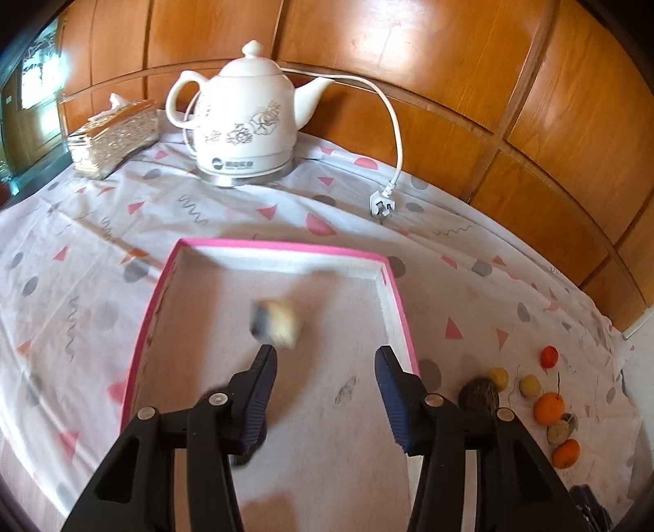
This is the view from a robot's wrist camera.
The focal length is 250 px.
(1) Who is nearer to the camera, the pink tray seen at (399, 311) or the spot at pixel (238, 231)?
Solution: pink tray seen at (399, 311)
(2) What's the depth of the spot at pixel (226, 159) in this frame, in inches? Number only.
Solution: 10.7
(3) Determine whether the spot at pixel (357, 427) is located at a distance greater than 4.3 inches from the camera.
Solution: Yep
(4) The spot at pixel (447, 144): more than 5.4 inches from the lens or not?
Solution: Yep
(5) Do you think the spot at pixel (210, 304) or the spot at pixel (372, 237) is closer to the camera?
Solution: spot at pixel (210, 304)
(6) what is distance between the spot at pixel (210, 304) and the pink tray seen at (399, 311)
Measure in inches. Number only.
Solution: 5.9
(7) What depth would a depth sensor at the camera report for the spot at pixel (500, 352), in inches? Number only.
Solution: 8.9
